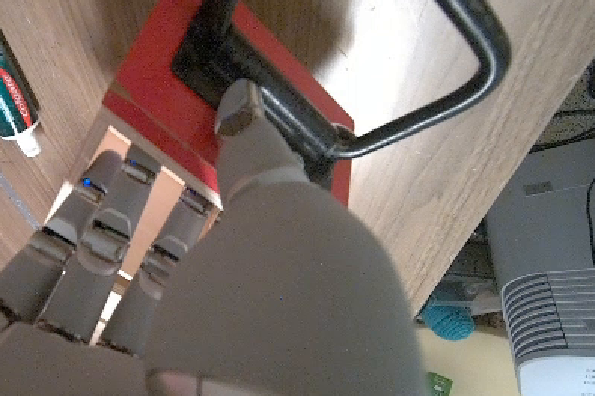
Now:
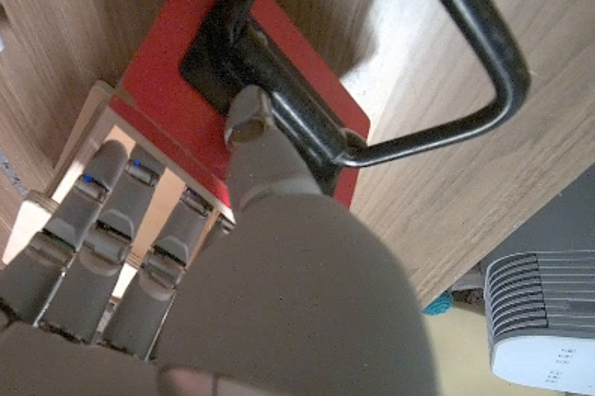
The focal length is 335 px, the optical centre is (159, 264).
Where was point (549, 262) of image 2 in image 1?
[559, 282]
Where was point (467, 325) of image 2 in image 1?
[494, 351]
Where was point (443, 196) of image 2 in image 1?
[387, 238]
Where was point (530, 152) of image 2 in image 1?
[439, 204]
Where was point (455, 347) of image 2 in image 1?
[487, 373]
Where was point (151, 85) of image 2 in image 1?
moved
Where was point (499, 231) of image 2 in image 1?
[440, 263]
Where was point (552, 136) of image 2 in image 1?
[450, 192]
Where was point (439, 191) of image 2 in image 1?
[383, 235]
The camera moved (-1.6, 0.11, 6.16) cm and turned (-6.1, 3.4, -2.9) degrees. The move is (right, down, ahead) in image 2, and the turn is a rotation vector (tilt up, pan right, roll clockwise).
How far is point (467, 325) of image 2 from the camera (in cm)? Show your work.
In image 1: (494, 351)
Lens distortion: small, but non-square pixels can throw off triangulation
Estimated depth: about 117.7 cm
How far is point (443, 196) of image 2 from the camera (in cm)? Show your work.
In image 1: (387, 238)
Lens distortion: small
With the camera's turn undone = (387, 238) rotated by (6.1, -3.4, 2.9) degrees = (363, 214)
Shift in x = 363 - 443 = -80 px
Pixels from centre = 363 - 159 = 204 px
Depth = (focal length * move right - pixels from centre * move ahead) / shift = (335 * (-1.6) - 204 * 6.16) / (-80) = (-536 - 1256.64) / (-80) = -1792.64 / (-80) = 22.4 cm
